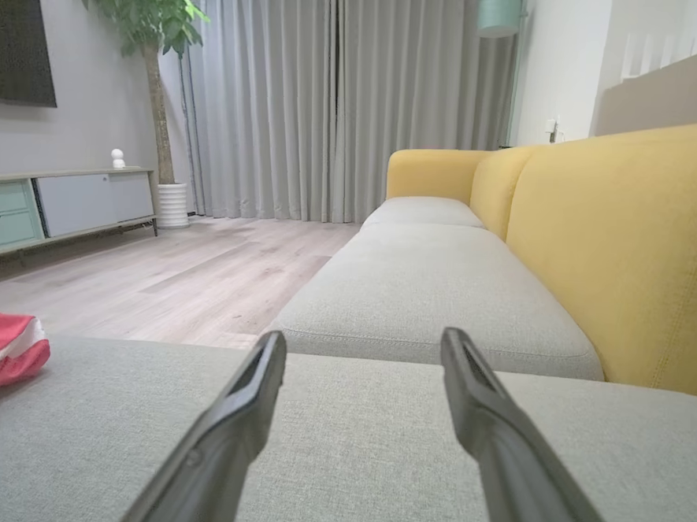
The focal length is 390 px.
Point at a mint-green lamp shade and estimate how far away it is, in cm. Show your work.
Position in the image: (499, 28)
Opposite edges: (478, 16), (520, 16)
Apparent size = 520 − 478 = 42 px
Real size ≈ 27.8 cm
Distance = focal length × real size ÷ apparent size = 390 × 27.8 ÷ 42 = 258.1 cm
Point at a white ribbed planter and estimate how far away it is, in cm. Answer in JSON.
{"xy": [173, 219], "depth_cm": 321.5}
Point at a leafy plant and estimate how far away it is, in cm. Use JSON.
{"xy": [153, 20], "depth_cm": 271.4}
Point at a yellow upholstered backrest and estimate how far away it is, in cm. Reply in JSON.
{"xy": [684, 227], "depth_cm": 49.9}
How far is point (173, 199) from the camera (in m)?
3.164
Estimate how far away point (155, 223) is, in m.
2.930
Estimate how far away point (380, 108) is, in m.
3.406
